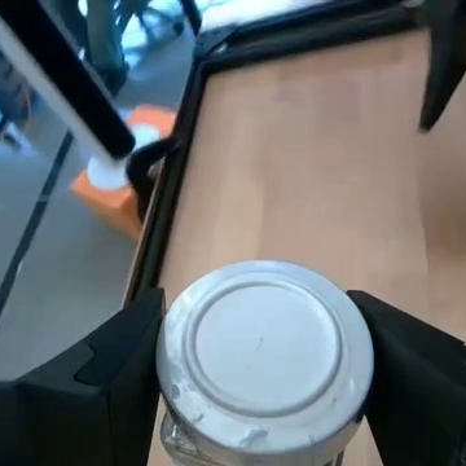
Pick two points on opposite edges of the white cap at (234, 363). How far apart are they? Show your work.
Real size ≈ 4.3 cm
Edges: (157, 363), (372, 363)
Apparent size = 372 - 157 = 215 px
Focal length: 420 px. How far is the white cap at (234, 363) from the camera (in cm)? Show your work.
Distance = focal length · real size / apparent size = 420 · 4.3 / 215 = 8.4 cm
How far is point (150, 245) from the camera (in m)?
0.434
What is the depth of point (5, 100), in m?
2.559
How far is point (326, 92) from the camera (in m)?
0.477
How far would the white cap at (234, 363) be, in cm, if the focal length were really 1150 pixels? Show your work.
Distance = focal length · real size / apparent size = 1150 · 4.3 / 215 = 23.0 cm
